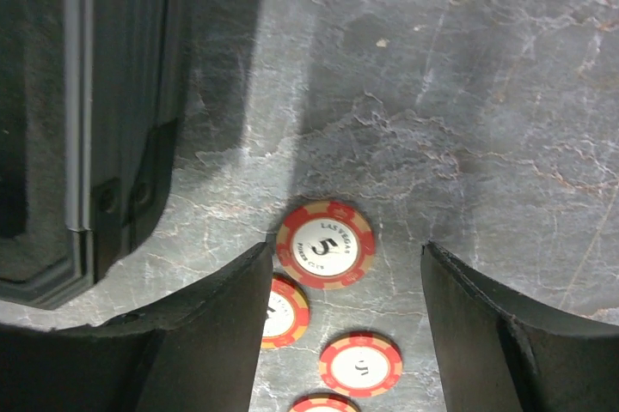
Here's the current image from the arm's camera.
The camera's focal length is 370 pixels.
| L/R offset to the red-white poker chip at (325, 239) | 8 millimetres to the left |
